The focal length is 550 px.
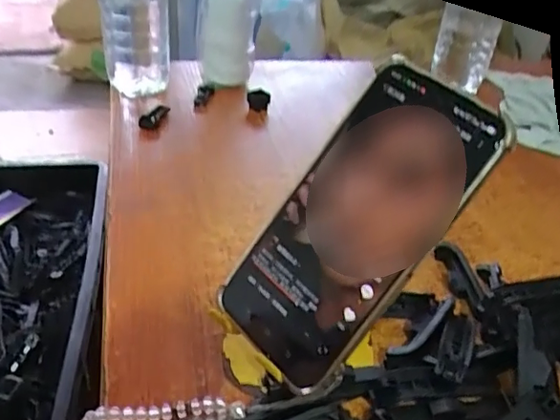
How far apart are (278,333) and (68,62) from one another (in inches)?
86.71

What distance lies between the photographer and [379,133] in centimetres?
28.1

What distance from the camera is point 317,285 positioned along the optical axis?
0.932 ft

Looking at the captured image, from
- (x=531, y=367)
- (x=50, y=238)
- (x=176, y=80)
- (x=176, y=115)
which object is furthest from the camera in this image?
(x=50, y=238)

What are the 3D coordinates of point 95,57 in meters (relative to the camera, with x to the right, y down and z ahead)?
(-0.716, -0.590, 2.119)

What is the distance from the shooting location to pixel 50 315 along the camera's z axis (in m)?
0.774

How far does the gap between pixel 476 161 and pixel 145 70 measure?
446mm

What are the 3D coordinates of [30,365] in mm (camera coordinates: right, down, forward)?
(-331, 206, 725)

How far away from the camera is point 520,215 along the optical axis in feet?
1.604

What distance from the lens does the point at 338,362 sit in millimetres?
271

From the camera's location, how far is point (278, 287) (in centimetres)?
29.5

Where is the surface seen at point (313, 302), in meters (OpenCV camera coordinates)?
(0.018, 0.048, 0.283)

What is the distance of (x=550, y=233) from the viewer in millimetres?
473

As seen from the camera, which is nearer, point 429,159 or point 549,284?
point 429,159

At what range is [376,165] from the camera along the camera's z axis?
0.924ft

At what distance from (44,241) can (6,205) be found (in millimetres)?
133

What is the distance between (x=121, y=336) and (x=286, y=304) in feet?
0.360

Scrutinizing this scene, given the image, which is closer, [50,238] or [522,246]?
[522,246]

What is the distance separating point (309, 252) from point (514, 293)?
15.4cm

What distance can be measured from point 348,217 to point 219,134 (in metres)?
0.364

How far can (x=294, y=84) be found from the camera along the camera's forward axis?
2.393 ft

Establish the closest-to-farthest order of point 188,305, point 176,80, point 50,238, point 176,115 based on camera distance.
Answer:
1. point 188,305
2. point 176,115
3. point 176,80
4. point 50,238
